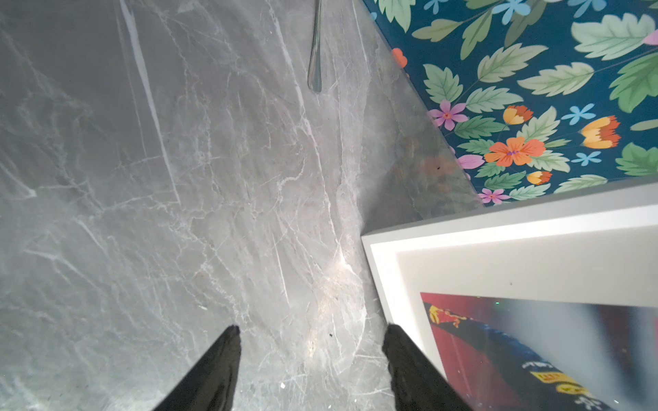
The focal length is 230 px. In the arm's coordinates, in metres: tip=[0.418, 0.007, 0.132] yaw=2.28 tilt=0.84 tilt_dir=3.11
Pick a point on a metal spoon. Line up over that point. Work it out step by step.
Metal spoon: pixel (314, 66)
Spot straight below the gripper: (228, 289)
Gap right in the image ~ 0.078 m
Gap up in the image ~ 0.210 m
Image right, in the arm's axes = (cos(yaw), sin(yaw)) = (cos(2.28), sin(2.28)) = (-0.651, 0.759)
Image up, in the arm's axes = (-sin(yaw), cos(yaw)) = (-0.759, -0.651)
Move = gap right * image right + gap up * image up = 0.078 * (-0.651, 0.759) + 0.210 * (-0.759, -0.651) = (-0.210, -0.078) m
New position = tip + move = (0.418, 0.007) + (-0.210, -0.078) = (0.208, -0.071) m
Distance to move = sqrt((-0.210)**2 + (-0.078)**2) = 0.224 m
Lined up to begin with (within 0.02 m)? 0.224 >= 0.02, so no
